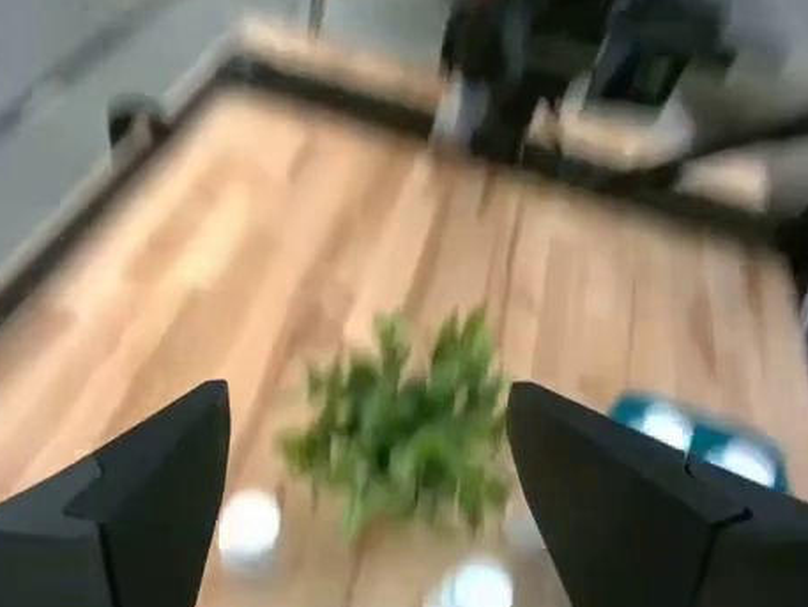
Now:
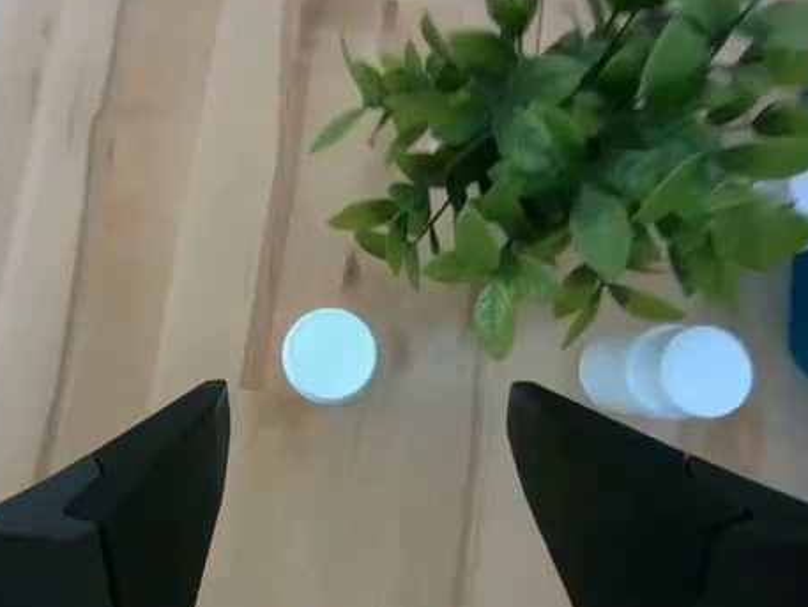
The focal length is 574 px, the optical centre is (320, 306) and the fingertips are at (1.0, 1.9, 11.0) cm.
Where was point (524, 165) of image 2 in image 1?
[374, 422]
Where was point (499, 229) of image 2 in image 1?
[364, 466]
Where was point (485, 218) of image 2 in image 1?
[355, 455]
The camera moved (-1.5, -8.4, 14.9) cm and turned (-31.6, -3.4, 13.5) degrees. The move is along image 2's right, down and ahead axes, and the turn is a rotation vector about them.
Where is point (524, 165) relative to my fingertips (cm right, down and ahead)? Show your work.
In image 1: (374, 422)
Lens distortion: small
Without the rotation = (374, 422) rotated by (31.6, 3.4, -13.5) degrees = (400, 76)
Disparity in x = 400 − 524 = -124 px
Pixels from centre = 400 − 320 = 80 px
Depth = (focal length × move right − pixels from centre × move ahead) / disparity = (574 × (-1.5) − 80 × 14.9) / (-124) = (-861 − 1192) / (-124) = -2053 / (-124) = 16.6 cm
Right of the camera = (x − centre x) × depth / focal length = (524 − 320) × 16.6 / 574 = 5.9 cm
Down from the camera = (y − centre y) × depth / focal length = (165 − 306) × 16.6 / 574 = -4.1 cm
Offset = (right, down, depth) − fingertips = (5.9, -4.1, 16.6) − (1.0, 1.9, 11.0) = (4.9, -6.0, 5.6) cm
Is that point where the fingertips would close? no
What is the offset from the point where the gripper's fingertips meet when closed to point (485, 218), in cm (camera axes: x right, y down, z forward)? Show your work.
In image 1: (355, 455)
Lens distortion: small
Without the rotation = (355, 455) rotated by (31.6, 3.4, -13.5) degrees = (387, 116)
Disparity in y = 116 − 218 = -102 px
Pixels from centre = 116 − 306 = -190 px
Depth = (focal length × move down − pixels from centre × move ahead) / disparity = (574 × (-8.4) − (-190) × 14.9) / (-102) = (-4821.6 − (-2831)) / (-102) = -1990.6 / (-102) = 19.5 cm
Right of the camera = (x − centre x) × depth / focal length = (485 − 320) × 19.5 / 574 = 5.6 cm
Down from the camera = (y − centre y) × depth / focal length = (218 − 306) × 19.5 / 574 = -3.0 cm
Offset = (right, down, depth) − fingertips = (5.6, -3.0, 19.5) − (1.0, 1.9, 11.0) = (4.6, -4.9, 8.5) cm
Is that point where the fingertips would close? no
